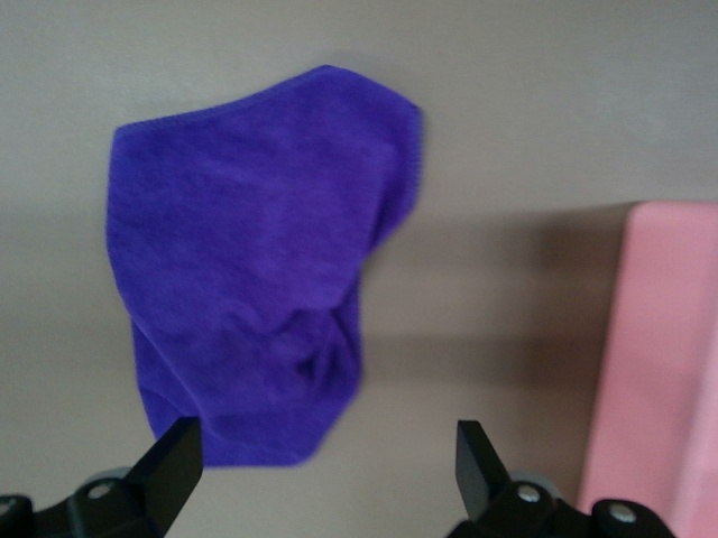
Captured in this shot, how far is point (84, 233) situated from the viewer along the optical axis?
0.945 ft

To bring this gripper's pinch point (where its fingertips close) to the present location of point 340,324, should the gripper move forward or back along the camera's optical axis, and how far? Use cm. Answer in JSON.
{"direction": "forward", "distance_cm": 12.9}

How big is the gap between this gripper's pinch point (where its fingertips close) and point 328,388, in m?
0.14

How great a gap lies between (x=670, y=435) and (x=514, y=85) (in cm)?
21.2

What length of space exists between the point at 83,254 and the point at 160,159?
0.09m

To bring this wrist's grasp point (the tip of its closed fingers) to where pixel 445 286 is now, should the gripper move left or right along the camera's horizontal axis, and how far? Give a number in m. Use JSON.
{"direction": "right", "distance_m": 0.067}

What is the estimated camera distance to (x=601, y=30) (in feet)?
0.82

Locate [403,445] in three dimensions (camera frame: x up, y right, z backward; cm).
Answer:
(-13.1, 3.1, -32.4)

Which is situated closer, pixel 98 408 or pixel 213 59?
pixel 213 59

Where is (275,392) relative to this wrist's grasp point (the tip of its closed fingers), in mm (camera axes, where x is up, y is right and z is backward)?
(-22, -47, -127)

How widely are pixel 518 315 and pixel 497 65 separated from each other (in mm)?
160

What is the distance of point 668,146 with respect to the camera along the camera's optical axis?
265mm

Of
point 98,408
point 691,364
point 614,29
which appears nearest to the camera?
point 691,364

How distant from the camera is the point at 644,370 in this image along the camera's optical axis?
9.82 inches

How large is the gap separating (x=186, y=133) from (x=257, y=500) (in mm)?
277

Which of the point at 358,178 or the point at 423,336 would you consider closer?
the point at 358,178

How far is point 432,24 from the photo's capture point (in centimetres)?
25.1

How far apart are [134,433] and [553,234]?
33.5 cm

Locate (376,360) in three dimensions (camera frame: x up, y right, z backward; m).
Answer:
(-0.063, 0.010, -0.307)

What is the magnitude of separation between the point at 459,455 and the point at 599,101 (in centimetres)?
23.0

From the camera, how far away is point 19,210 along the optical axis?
284mm

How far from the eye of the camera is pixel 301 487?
0.34m

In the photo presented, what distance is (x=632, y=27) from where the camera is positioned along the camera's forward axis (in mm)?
249

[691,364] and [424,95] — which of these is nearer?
[691,364]

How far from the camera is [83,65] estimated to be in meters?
0.26

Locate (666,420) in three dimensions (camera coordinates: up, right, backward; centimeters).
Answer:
(-8.0, 16.2, -22.8)

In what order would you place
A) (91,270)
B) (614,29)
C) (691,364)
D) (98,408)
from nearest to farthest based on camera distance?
1. (691,364)
2. (614,29)
3. (91,270)
4. (98,408)
